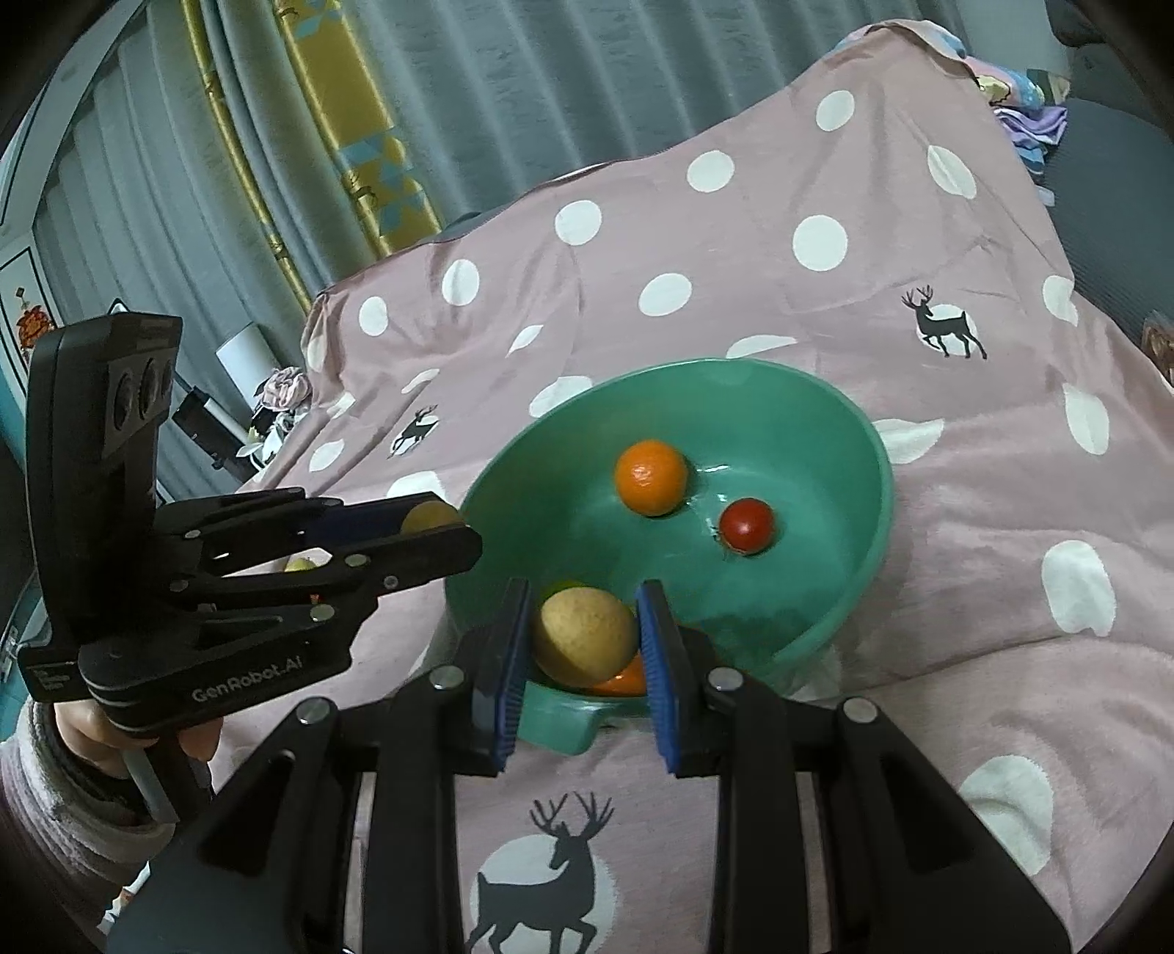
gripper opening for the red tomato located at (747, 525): 3.1 centimeters.
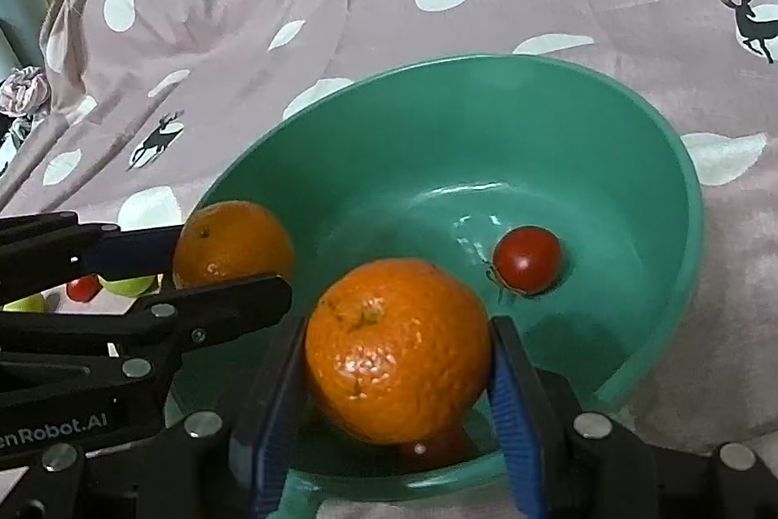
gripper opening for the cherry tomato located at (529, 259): 3.2 centimeters.
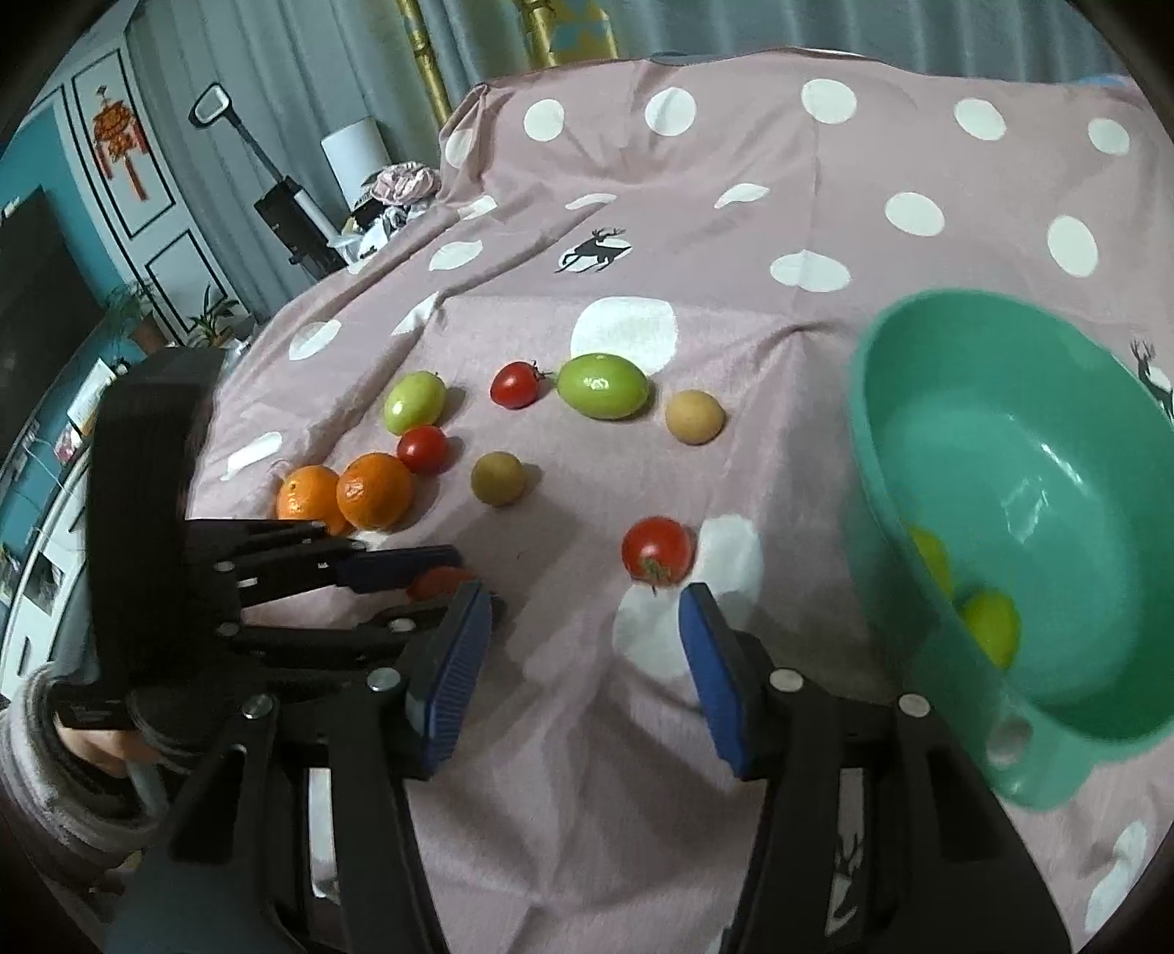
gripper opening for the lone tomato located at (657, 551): 2.9 centimeters.
